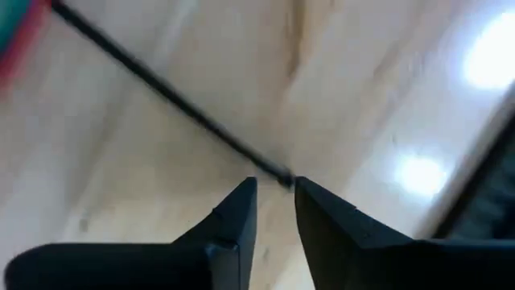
Range to the black strip seen at (x=70, y=15), in cm? Return JSON.
=> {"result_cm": 7.8}
Which way is the black strip seen at (x=70, y=15) from the fingertips, left or right, and how far, in cm? Return JSON. Positive means right.
=> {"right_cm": -6.7}
